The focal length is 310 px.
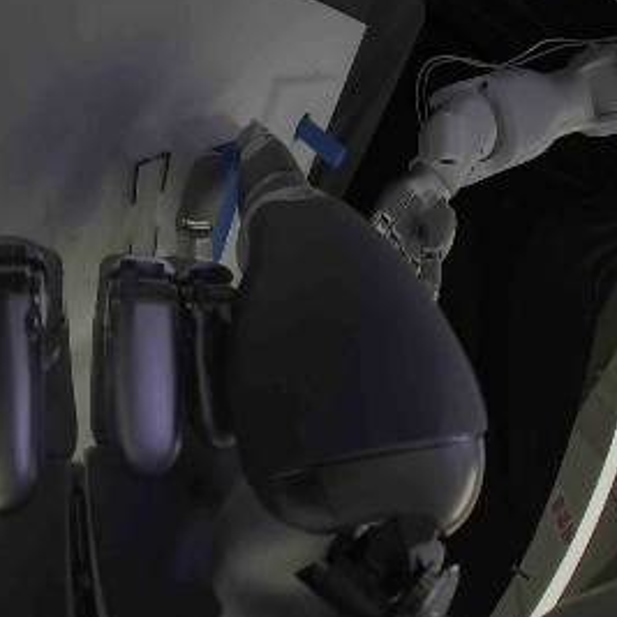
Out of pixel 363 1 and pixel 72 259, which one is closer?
pixel 72 259

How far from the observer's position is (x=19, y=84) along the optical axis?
0.049m

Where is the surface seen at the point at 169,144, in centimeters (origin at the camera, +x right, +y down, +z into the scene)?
(-6.2, -5.9, 12.2)

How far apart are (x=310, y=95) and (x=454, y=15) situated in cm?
119.9

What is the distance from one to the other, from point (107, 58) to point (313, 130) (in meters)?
0.177

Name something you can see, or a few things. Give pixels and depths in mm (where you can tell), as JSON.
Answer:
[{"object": "white board", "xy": [17, 86], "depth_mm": 49}, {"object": "blue strip", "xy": [229, 206]}]

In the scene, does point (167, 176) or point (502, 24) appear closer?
point (167, 176)

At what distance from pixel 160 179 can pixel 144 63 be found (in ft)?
0.170

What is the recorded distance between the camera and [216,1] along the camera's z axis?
0.095 meters

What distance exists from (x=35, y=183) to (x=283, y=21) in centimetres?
14.8

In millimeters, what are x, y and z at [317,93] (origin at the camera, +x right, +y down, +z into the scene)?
(13, -152, 250)

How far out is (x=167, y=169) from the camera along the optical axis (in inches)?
5.17

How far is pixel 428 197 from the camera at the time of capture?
37.6 centimetres

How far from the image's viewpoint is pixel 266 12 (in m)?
0.128

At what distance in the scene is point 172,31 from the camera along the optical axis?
0.284 ft

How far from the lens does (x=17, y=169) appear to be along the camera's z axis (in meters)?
0.063

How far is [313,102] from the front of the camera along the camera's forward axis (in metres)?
0.251
